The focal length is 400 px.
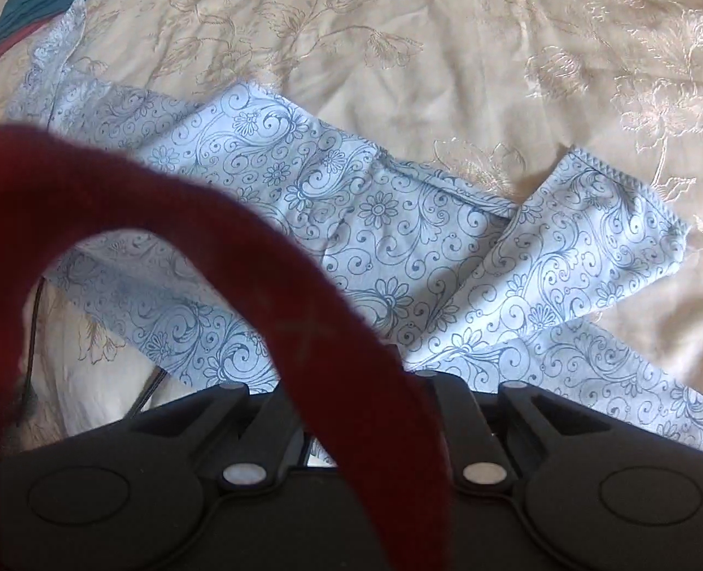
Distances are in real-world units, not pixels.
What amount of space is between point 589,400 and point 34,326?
1.240ft

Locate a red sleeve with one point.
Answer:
[232,231]

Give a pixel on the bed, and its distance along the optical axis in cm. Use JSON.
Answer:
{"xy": [472, 13], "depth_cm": 26.3}

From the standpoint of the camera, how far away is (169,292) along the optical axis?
22.6 centimetres

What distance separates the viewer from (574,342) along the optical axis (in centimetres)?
18.3

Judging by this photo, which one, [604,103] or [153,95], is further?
[153,95]

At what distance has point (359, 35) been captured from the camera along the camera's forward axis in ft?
0.902

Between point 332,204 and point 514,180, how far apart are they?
0.108 meters

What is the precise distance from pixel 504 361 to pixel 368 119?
0.552 feet

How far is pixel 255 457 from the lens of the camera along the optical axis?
6.4cm

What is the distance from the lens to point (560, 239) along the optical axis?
0.648 feet

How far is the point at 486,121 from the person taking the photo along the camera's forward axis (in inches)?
9.28

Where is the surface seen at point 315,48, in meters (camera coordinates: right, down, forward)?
(-0.029, -0.184, 0.279)

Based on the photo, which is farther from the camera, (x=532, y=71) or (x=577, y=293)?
(x=532, y=71)

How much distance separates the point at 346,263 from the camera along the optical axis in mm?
208

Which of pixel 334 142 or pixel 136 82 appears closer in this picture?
pixel 334 142

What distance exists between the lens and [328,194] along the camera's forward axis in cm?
22.4

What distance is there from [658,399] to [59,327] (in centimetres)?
38.1

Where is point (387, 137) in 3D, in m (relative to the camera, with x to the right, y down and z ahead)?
(0.022, -0.091, 0.239)
